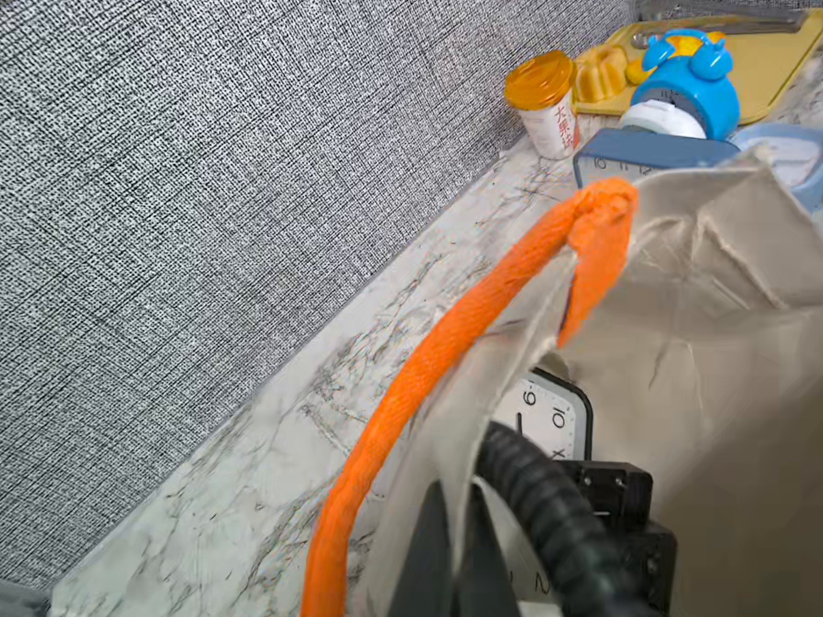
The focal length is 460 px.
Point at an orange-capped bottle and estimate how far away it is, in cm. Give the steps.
Location: (537, 89)
Edges: (513, 108), (570, 103)
Apparent size = √((570 − 513)² + (108 − 103)²) = 57 px
True size ≈ 7.2 cm
Distance from the camera = focal length × true size / apparent size = 460 × 7.2 / 57 = 58.1 cm
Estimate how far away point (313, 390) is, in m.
0.53
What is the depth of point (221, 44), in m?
0.49
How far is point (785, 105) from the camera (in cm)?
50.2
